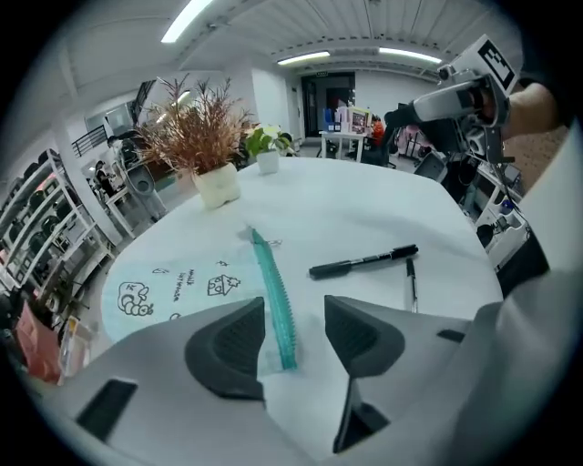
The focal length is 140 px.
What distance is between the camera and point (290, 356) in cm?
8.2

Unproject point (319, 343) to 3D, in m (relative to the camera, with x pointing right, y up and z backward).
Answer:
(0.022, -0.095, -0.097)

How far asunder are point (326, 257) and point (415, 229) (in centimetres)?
16.4

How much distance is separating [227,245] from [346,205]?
8.64 inches

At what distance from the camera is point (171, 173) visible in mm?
3191

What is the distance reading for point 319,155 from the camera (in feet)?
10.14

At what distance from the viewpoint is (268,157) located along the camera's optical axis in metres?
0.38

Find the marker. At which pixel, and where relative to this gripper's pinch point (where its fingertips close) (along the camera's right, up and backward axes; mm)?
[363, 263], offset (72, 17, -36)

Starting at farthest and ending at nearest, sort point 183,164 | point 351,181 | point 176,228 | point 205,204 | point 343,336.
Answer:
1. point 351,181
2. point 205,204
3. point 176,228
4. point 183,164
5. point 343,336

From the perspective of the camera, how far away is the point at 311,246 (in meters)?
0.18

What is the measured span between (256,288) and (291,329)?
4.8 centimetres

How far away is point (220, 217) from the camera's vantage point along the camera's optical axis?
25.6 centimetres

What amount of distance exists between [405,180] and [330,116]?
1730mm

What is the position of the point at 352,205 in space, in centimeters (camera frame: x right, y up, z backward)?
(11.2, 5.1, -24.7)

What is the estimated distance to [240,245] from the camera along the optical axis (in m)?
0.19

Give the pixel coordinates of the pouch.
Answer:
(156, 292)

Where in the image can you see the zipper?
[271,296]

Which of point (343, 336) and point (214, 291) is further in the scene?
point (214, 291)

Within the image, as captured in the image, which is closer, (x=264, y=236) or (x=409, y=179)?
(x=264, y=236)

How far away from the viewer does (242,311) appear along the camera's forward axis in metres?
0.07
